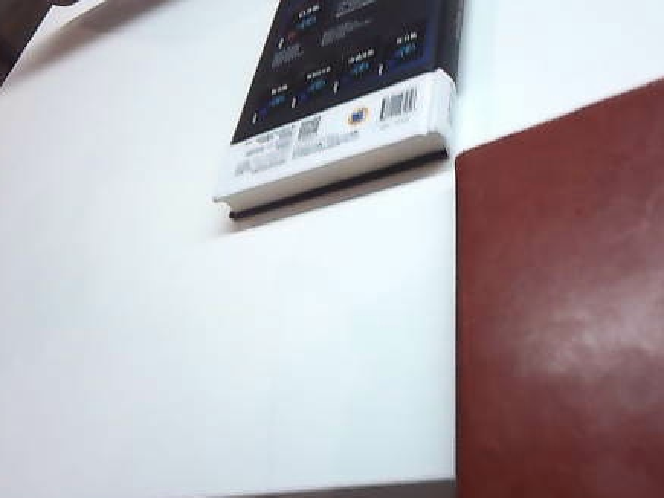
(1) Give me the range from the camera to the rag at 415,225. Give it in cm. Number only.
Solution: no rag in view
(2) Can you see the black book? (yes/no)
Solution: yes
